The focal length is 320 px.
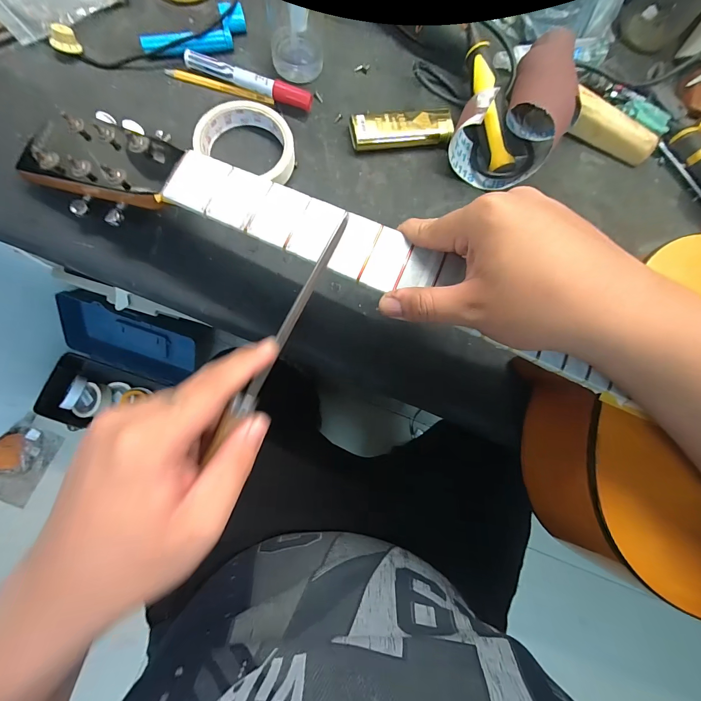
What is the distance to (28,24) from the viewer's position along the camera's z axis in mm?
305

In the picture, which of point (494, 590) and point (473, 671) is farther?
point (494, 590)

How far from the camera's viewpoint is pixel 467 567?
0.456m

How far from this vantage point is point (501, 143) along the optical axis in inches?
12.73

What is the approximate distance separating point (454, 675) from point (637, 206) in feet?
1.595

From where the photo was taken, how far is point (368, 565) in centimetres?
33.2

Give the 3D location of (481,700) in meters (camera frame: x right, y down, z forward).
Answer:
(0.079, 0.210, 0.192)

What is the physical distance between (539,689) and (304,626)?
16.5 centimetres

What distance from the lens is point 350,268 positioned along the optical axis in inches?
9.10

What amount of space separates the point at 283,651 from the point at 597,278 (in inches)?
12.24

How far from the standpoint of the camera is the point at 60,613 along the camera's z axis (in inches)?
5.93

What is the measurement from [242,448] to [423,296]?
14.5 centimetres

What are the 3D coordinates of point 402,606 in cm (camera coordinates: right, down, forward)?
(4.7, 23.0, 28.7)

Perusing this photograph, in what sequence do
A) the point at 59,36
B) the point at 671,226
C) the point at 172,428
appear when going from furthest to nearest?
the point at 671,226 → the point at 59,36 → the point at 172,428

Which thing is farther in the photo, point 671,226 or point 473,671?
point 671,226

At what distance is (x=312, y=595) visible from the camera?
0.941ft

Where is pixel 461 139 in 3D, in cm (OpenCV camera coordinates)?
(12.2, -23.2, 35.1)

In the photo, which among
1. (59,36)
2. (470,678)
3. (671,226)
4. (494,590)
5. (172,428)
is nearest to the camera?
(172,428)

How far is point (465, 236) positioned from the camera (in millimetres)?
188

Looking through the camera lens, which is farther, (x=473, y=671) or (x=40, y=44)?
(x=40, y=44)

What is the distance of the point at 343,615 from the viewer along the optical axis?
0.890 feet

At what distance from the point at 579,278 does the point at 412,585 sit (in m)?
0.315

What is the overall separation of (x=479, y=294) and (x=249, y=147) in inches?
11.45
